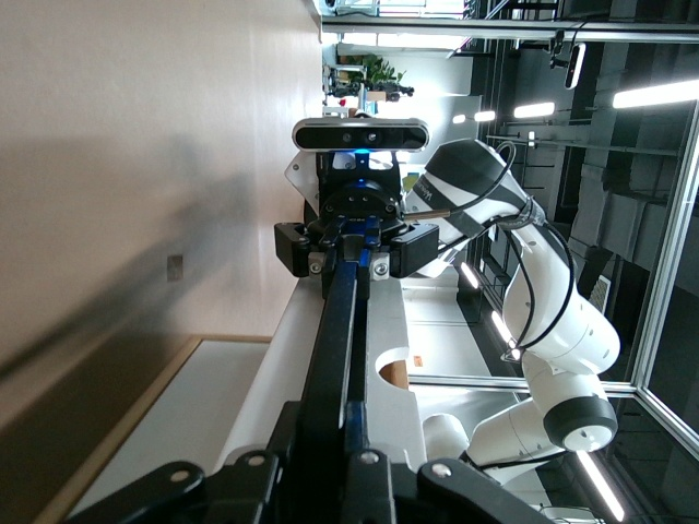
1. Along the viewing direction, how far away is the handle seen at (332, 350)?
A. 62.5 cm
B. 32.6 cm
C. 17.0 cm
C
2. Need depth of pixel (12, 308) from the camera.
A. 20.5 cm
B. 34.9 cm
A
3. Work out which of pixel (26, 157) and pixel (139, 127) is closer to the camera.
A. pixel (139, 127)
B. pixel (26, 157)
B
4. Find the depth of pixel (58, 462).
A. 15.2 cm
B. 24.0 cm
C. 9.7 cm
B
